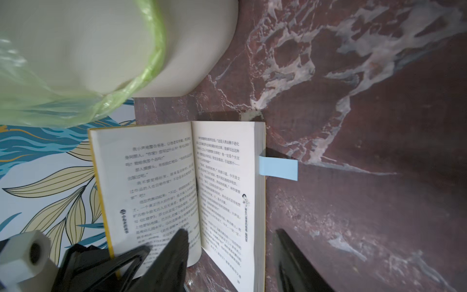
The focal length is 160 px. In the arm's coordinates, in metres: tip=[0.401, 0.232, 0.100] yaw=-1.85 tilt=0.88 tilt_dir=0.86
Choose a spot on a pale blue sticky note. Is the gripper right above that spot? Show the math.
Pale blue sticky note: at (278, 168)
Where the gripper would land: (300, 192)
Gap right in the picture: about -0.022 m
Gap up in the picture: about 0.019 m
Picture right, in the arm's axes = (cos(yaw), sin(yaw)) = (cos(-1.85), sin(-1.85)) = (-0.276, -0.961)
Picture up, in the arm's axes = (-sin(yaw), cos(yaw)) = (0.961, -0.276)
Move = gap right * picture right + gap up * picture up = -0.022 * (-0.276, -0.961) + 0.019 * (0.961, -0.276) = (0.024, 0.016) m
Goal = tip + move = (0.401, 0.232) + (0.024, 0.016) = (0.425, 0.248) m
Distance to move = sqrt(0.024^2 + 0.016^2) = 0.029 m
Lined up (within 0.02 m)? 0.029 >= 0.02, so no
